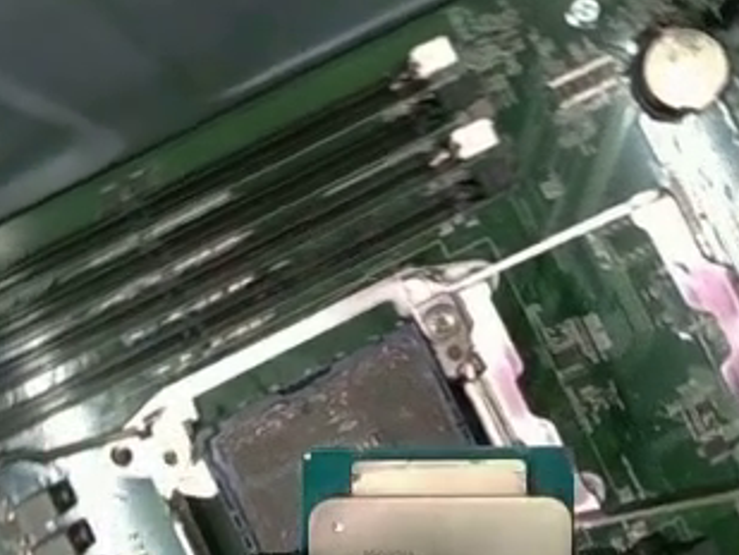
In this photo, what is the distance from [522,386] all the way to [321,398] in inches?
1.84

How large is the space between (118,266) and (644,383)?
12.8 centimetres

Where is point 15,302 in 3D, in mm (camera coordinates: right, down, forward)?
(-84, 6, 228)

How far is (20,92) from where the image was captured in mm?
161

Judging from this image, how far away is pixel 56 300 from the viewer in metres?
0.227

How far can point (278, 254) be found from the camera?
0.743 ft

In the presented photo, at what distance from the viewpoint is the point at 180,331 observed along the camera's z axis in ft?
0.740

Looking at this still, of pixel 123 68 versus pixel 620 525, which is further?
pixel 620 525

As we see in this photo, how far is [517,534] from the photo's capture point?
15.5 cm

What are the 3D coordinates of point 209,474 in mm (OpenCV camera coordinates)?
(-37, 46, 224)

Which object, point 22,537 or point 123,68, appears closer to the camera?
point 123,68

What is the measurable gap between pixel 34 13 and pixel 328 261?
0.345 ft

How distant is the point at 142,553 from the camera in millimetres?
228

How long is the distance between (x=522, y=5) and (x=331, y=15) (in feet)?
0.172

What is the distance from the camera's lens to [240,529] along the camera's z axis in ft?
0.737

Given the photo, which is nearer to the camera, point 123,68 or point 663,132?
point 123,68

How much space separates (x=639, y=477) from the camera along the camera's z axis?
22.6 cm

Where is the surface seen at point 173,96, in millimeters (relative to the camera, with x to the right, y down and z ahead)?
(-42, -39, 203)

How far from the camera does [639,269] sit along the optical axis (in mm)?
226

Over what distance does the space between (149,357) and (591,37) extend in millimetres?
131

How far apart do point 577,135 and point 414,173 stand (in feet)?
0.134
